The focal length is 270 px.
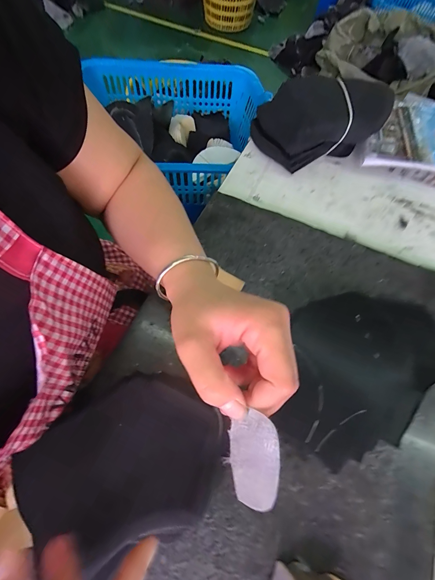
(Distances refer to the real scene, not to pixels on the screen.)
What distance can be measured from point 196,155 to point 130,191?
529 mm

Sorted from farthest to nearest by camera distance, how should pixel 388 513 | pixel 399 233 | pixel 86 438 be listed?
pixel 399 233 > pixel 388 513 > pixel 86 438

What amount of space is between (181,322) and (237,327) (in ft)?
0.14

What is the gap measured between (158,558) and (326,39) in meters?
2.38

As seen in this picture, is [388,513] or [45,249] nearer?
[45,249]

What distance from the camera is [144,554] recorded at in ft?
0.53

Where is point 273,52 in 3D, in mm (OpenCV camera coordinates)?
(458, -1959, 2221)

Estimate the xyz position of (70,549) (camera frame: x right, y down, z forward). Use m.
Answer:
(-0.100, 0.177, 0.184)

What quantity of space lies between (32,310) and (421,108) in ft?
2.35

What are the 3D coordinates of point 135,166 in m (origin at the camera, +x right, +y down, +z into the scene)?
(-0.090, -0.136, 0.298)

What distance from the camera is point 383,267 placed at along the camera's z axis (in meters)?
0.39

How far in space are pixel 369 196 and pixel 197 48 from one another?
2.32m

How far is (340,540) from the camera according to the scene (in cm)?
26.3

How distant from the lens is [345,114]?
0.44 m

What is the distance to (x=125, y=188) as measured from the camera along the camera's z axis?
0.932 feet

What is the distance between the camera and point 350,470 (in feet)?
0.94

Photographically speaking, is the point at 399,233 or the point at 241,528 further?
the point at 399,233

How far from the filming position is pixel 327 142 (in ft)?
1.43

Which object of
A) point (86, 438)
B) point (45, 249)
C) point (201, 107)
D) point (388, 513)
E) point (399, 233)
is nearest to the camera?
point (45, 249)

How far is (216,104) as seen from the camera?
0.84 meters

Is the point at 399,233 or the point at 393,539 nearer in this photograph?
the point at 393,539

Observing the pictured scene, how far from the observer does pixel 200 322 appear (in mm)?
184

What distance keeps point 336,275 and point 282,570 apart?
1.071ft
